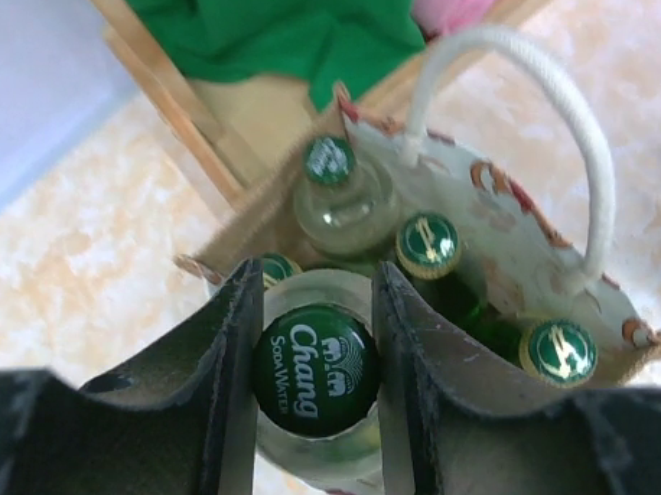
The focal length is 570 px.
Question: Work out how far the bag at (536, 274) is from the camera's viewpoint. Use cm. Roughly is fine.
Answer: approx. 33 cm

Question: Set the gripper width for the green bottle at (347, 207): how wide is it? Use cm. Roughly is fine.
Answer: approx. 6 cm

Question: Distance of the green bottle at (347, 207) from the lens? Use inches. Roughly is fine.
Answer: approx. 12 in

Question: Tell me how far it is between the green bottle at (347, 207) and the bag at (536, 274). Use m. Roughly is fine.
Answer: approx. 0.12 m

